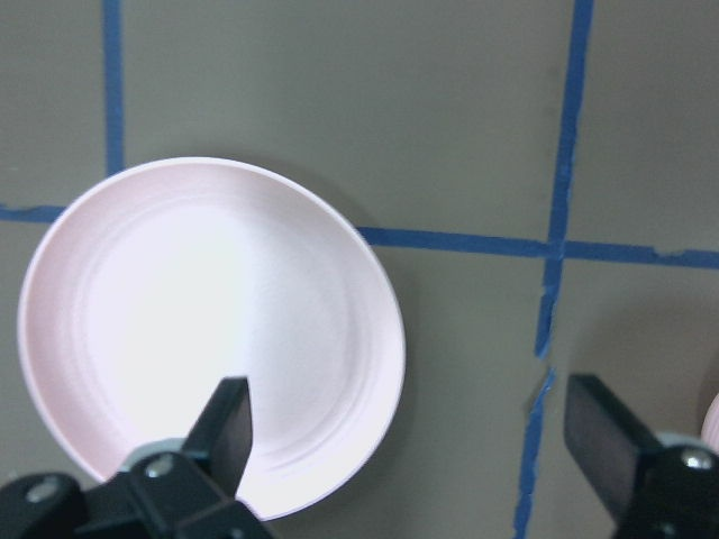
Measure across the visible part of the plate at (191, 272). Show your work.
Physical span ≈ 20.0 cm
Edge pixels: (23, 286), (402, 376)
Span in the image = √((402 − 23)² + (376 − 286)²) = 390 px
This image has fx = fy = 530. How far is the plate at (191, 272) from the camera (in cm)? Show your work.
Depth = focal length × physical span ÷ span in the image = 530 × 20.0 ÷ 390 = 27.2 cm
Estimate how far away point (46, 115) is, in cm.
27.9
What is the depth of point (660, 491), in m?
0.095
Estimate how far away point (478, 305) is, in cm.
29.2
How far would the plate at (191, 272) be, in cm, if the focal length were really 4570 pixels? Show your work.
Depth = focal length × physical span ÷ span in the image = 4570 × 20.0 ÷ 390 = 234.4 cm
